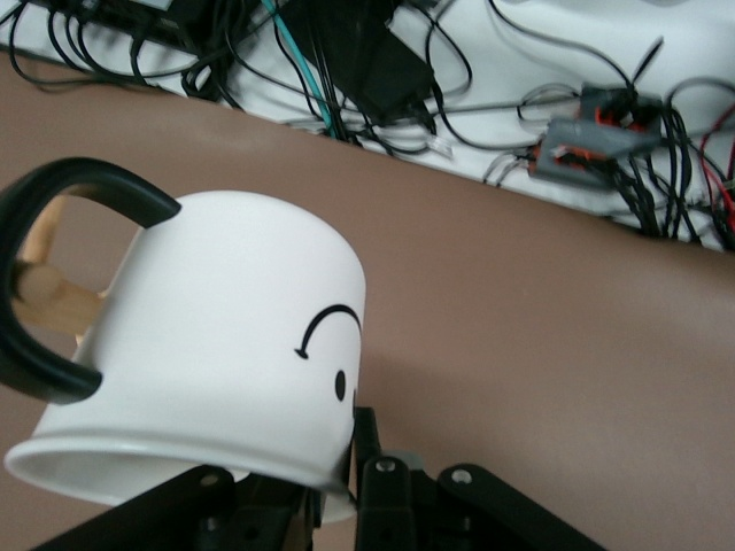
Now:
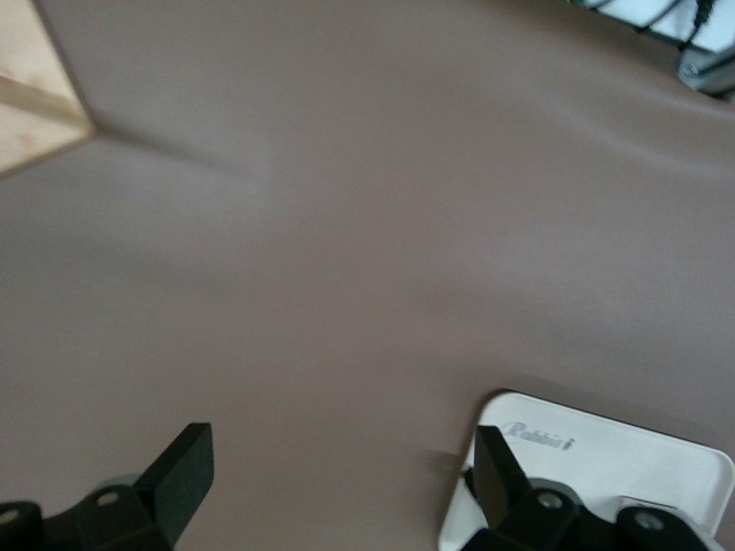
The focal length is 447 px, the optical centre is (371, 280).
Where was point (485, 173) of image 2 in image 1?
[718, 434]
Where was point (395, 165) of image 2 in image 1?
[620, 427]
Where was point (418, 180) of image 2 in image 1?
[648, 444]
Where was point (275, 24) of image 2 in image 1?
[479, 283]
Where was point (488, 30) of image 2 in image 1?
[685, 286]
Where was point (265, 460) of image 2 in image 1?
out of view
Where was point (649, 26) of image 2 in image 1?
out of view
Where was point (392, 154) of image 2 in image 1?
[614, 414]
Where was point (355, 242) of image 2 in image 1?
[590, 524]
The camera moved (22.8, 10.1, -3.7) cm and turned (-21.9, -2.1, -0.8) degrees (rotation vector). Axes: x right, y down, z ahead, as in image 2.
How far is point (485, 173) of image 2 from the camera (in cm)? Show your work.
In image 1: (718, 434)
Lens distortion: small
Corrected for the turn = (718, 434) rotated by (21.9, 2.1, 0.8) degrees = (723, 264)
Disparity in x = 723 − 485 = 238 px
Pixels from centre = 723 − 371 = 352 px
Depth = (focal length × move right − pixels from centre × move ahead) ÷ disparity = (447 × 22.8 − 352 × (-3.7)) ÷ 238 = (10191.6 − (-1302.4)) ÷ 238 = 11494 ÷ 238 = 48.3 cm
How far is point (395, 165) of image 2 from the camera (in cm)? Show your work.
In image 1: (620, 427)
Lens distortion: small
Corrected for the turn = (620, 427) rotated by (21.9, 2.1, 0.8) degrees = (628, 256)
Disparity in x = 628 − 395 = 233 px
Pixels from centre = 628 − 371 = 257 px
Depth = (focal length × move right − pixels from centre × move ahead) ÷ disparity = (447 × 22.8 − 257 × (-3.7)) ÷ 233 = (10191.6 − (-950.9)) ÷ 233 = 11142.5 ÷ 233 = 47.8 cm
